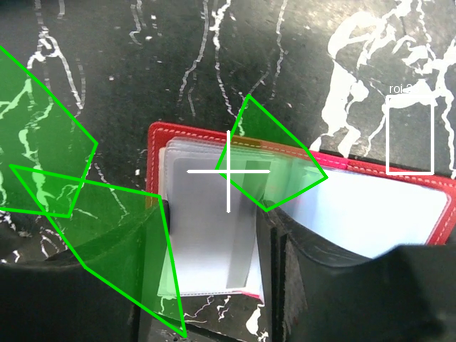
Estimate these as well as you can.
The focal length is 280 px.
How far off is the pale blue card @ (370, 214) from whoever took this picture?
0.142 metres
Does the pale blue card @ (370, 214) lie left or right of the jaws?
Right
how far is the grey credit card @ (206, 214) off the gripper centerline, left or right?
Left by 0.003 metres
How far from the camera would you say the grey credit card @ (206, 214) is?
0.150 metres
